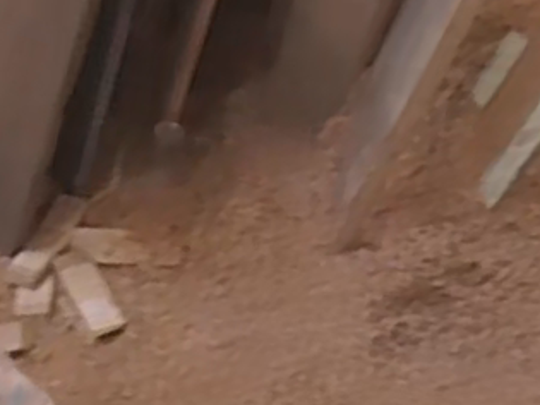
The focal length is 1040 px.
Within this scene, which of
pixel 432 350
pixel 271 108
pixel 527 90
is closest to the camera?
pixel 527 90

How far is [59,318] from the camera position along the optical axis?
54.97 inches

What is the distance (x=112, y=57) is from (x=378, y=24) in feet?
1.257

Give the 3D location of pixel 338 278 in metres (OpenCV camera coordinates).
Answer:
(0.085, 0.095, 1.278)

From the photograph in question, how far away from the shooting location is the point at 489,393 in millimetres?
1218

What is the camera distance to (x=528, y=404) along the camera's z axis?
1.194 meters

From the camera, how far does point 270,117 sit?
137.1cm

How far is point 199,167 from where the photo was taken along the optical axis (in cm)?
144.8

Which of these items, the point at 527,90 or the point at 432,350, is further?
the point at 432,350

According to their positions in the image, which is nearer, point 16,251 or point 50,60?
point 50,60

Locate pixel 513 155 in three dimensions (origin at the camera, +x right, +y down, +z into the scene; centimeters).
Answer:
(27.1, -5.2, 115.4)

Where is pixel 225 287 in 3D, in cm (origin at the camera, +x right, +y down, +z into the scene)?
(-5.8, 11.0, 134.4)

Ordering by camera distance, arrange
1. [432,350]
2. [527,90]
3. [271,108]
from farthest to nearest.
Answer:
[271,108] → [432,350] → [527,90]

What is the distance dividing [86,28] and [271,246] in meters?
0.349

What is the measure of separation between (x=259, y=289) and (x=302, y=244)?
0.085 m

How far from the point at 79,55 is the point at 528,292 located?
0.597m

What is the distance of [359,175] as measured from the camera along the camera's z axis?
1252 mm

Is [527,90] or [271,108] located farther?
[271,108]

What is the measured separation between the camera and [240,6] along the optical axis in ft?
4.445

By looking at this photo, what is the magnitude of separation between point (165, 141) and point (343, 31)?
337mm

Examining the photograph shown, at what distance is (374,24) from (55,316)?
22.80 inches

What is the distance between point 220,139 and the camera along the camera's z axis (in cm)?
143.0

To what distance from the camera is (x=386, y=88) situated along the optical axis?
119.1cm
